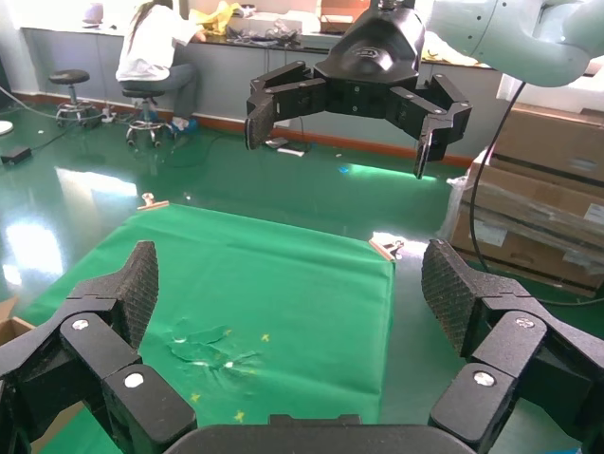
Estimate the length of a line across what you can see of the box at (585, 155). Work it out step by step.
True size ≈ 26.6 cm
Edge pixels: (577, 190), (596, 116)
Size in the image = √((596 - 577)² + (190 - 116)²) = 76 px
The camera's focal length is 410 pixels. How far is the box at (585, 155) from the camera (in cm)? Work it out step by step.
Depth = focal length · true size / size in the image = 410 · 26.6 / 76 = 143.5 cm
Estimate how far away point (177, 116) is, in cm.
340.2
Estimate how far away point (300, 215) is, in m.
2.310
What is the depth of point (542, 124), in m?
1.513
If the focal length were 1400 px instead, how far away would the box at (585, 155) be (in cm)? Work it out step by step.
Depth = focal length · true size / size in the image = 1400 · 26.6 / 76 = 490.0 cm
